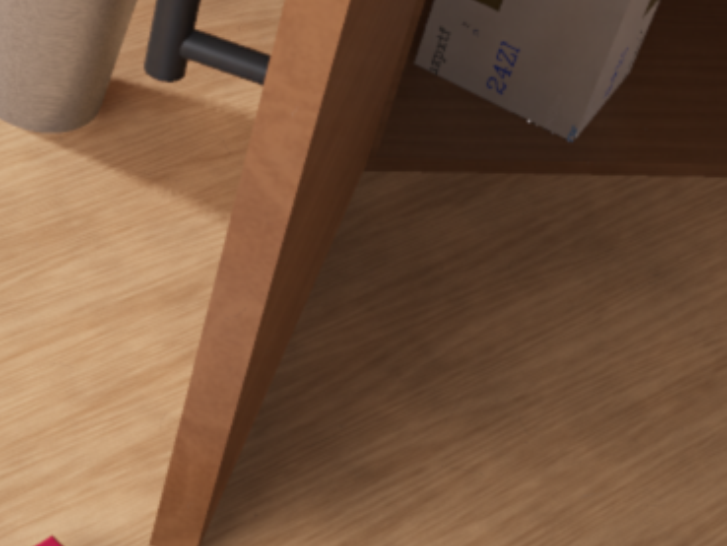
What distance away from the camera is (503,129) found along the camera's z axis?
2.323 ft

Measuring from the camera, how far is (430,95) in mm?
713

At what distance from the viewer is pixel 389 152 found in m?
0.677

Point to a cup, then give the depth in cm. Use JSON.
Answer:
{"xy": [54, 10], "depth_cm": 60.1}

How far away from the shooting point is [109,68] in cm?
64.0

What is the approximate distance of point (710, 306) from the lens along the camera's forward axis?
26.16 inches
